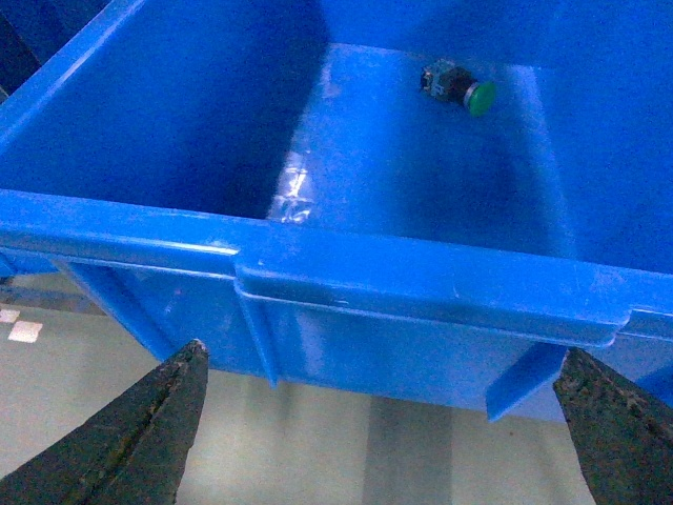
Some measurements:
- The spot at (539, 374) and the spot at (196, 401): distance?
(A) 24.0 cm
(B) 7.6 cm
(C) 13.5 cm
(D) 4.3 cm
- C
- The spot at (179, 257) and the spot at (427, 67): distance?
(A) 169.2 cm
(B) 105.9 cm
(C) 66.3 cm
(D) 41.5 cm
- D
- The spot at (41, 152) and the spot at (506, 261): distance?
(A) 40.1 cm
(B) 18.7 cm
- B
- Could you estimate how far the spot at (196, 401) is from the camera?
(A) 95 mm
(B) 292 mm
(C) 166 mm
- A
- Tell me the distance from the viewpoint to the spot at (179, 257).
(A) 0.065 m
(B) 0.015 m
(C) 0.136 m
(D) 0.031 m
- C
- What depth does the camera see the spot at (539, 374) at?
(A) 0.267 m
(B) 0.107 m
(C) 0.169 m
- C
